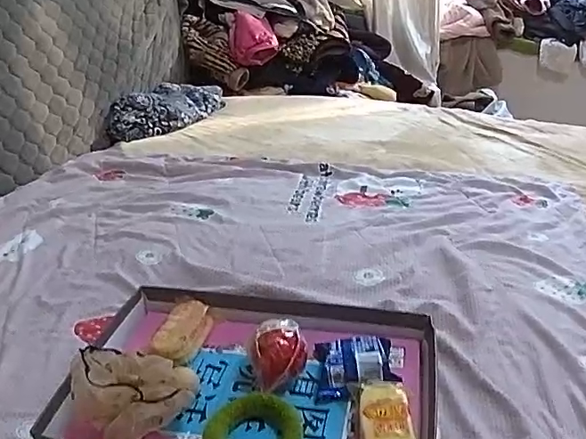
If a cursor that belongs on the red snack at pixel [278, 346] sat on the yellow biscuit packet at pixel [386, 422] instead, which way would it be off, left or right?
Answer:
right
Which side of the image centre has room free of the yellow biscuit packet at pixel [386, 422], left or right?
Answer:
left
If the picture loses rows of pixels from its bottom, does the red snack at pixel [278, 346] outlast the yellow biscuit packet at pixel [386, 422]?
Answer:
yes
